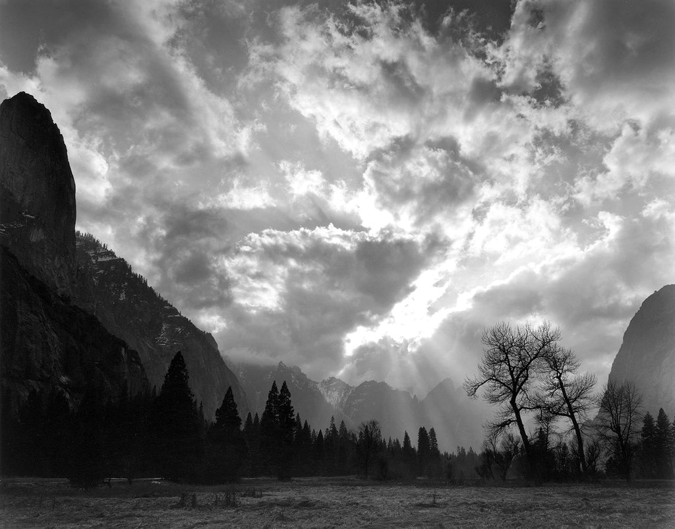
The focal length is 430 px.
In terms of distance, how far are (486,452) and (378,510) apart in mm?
52753

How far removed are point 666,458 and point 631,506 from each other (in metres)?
71.7

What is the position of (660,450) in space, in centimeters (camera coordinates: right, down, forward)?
(5236, 3022, 6919)

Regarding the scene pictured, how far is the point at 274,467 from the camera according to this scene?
70.2 m

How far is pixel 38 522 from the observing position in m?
15.8

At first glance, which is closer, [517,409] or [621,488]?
[621,488]

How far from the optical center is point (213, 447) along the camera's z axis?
59.0 meters

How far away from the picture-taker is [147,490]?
30.3m

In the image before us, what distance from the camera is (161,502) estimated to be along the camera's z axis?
21.0 meters

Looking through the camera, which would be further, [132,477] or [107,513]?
[132,477]

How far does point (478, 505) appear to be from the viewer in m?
15.7

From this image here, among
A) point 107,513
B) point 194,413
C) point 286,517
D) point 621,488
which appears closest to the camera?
point 286,517

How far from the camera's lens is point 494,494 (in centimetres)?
2023

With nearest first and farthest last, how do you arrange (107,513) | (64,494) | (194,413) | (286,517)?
(286,517) < (107,513) < (64,494) < (194,413)

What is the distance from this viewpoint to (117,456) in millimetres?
48094

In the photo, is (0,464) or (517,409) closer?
(517,409)

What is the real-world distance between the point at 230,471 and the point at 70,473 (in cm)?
2110

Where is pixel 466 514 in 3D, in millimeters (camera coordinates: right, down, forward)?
(4208, 8147, 13922)

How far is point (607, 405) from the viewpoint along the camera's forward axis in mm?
44188

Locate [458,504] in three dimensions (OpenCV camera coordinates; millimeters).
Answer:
(4650, 9237, 16391)

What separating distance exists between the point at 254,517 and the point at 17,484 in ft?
94.7

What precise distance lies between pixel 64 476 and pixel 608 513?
58395 mm

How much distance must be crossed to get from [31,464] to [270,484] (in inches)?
1338
